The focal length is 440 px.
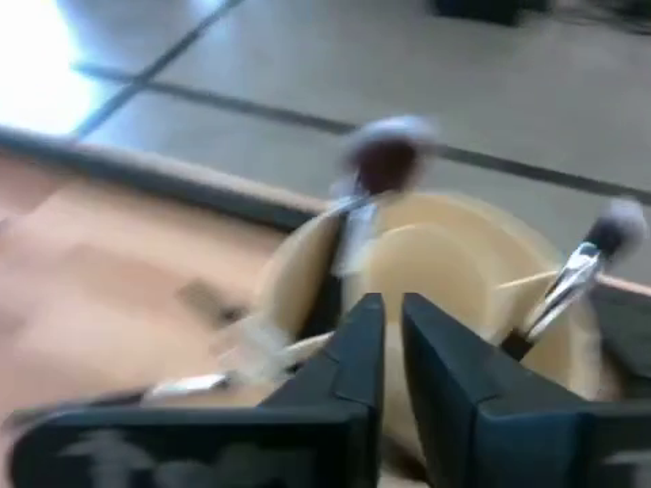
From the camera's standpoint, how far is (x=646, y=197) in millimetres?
1455

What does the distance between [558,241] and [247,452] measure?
5.000 feet

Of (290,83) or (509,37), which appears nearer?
(290,83)

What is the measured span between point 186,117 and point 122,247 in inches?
62.40

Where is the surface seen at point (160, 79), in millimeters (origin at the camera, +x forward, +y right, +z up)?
(1949, -708, 714)

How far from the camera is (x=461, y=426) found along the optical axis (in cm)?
6.7

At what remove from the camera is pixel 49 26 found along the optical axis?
225.3 centimetres

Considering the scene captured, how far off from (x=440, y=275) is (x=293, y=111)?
1.699m

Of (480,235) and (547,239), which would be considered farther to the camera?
(547,239)

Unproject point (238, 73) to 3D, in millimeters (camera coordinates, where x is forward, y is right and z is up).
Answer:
(1953, -379, 746)

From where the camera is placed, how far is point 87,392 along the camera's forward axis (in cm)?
27.4

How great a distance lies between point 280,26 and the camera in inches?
86.27

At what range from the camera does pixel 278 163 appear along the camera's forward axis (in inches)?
63.38

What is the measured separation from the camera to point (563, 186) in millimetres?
1497

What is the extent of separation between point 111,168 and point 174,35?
2097 mm

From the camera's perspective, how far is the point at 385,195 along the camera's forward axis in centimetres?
21.3

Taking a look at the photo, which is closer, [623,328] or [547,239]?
[623,328]

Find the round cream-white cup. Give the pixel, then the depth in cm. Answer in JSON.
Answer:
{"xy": [471, 265], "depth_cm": 18.6}
